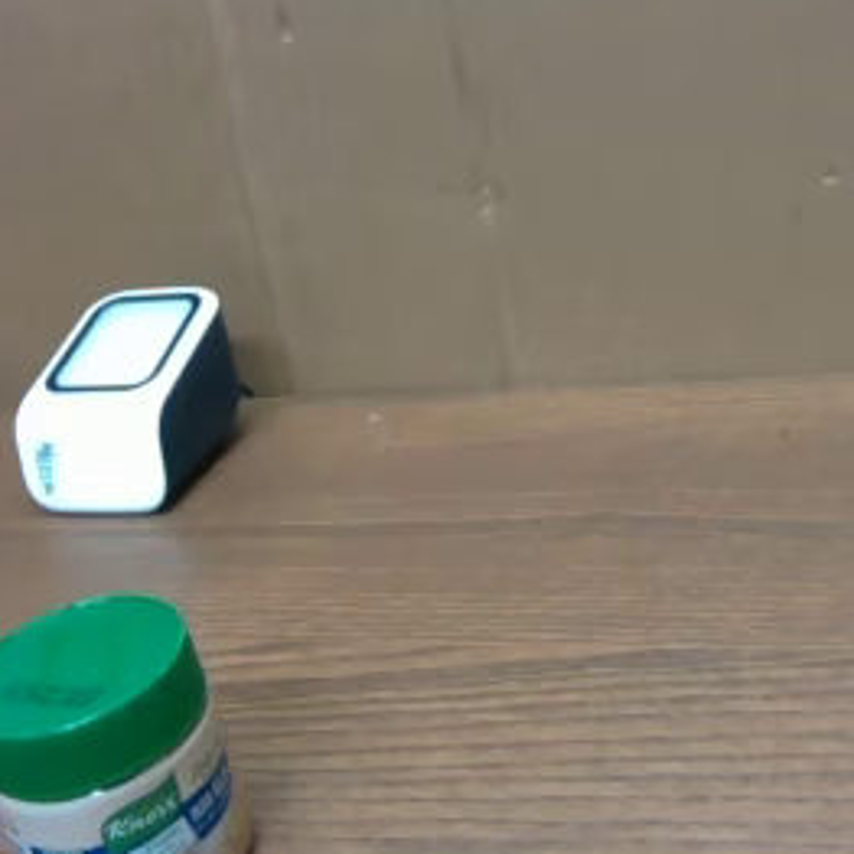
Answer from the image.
(1) Was the camera aimed too far right to have the green-lidded jar centred?
Solution: Yes.
(2) In a camera coordinate system whose z axis points into the scene, would the green-lidded jar sit at a lower z than the white barcode scanner?
Solution: Yes.
(3) Which side of the photo, bottom or top, should a crop start from so that the white barcode scanner disappears before the green-lidded jar?
Solution: Top.
